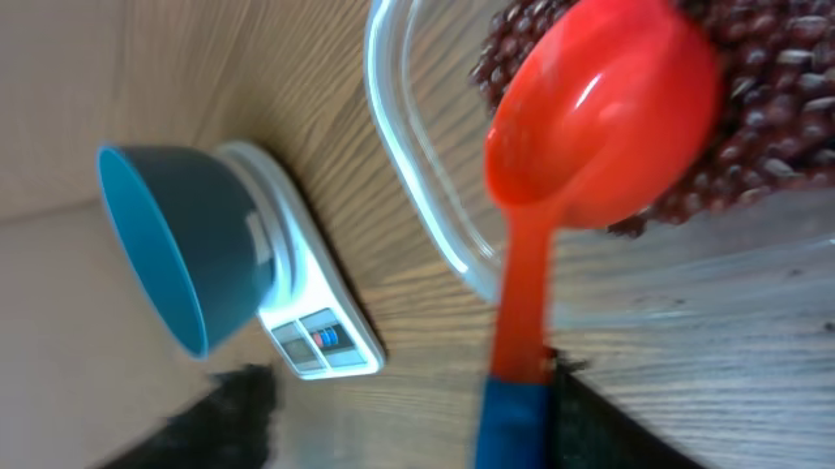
Query: Left/right offset of the scoop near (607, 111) with respect to the end effector?
Result: 5 centimetres right.
Query: If we only count the gripper's forward direction, how far is the scale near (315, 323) from the fingertips?
Result: 21 centimetres.
Query: Which way to the blue bowl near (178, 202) from the tool tip, left or right?
Result: Left.
Query: In the wrist cam view, is the scoop up or down from where the gripper points, and by how much?
Result: 5 centimetres up.
Query: In order to align with the scale, should the arm translate left or right?
Result: Left.
